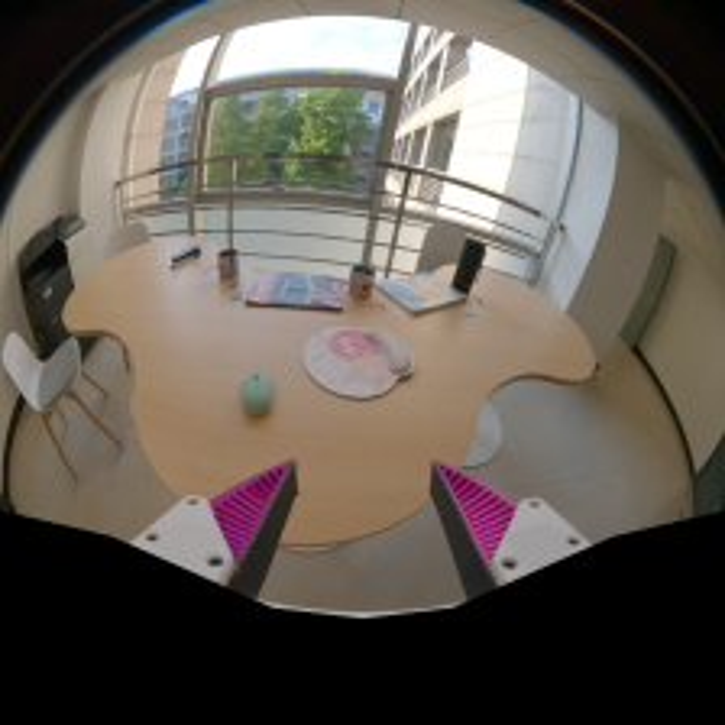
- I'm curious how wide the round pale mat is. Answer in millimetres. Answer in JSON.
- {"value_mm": 231}
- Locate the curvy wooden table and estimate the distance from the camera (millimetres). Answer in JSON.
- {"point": [195, 438], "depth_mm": 412}
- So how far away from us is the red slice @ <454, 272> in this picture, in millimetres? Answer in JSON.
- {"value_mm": null}
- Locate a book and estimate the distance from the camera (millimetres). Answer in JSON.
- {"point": [428, 286], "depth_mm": 963}
